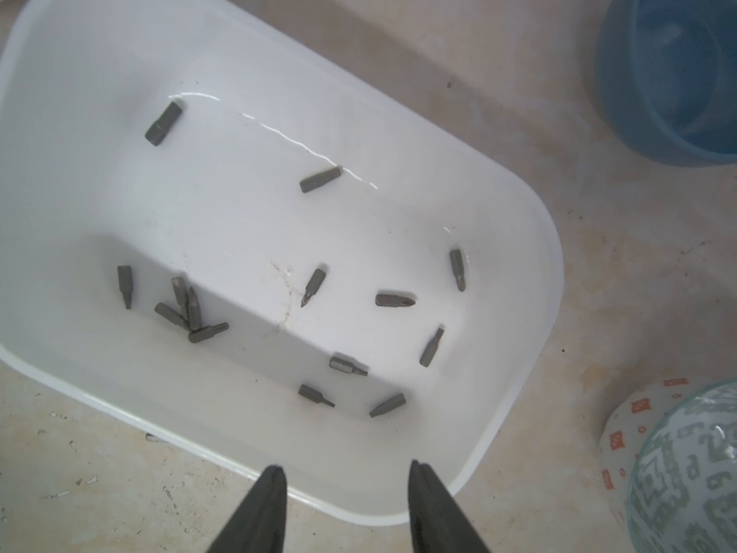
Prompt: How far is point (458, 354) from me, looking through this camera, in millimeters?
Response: 208 mm

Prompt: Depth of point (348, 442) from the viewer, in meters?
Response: 0.189 m

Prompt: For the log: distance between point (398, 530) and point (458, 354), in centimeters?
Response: 12.7 cm

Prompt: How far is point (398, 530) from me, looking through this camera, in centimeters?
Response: 21.7 cm

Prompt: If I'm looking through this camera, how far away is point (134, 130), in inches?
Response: 7.0 in

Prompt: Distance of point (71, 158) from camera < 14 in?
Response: yep

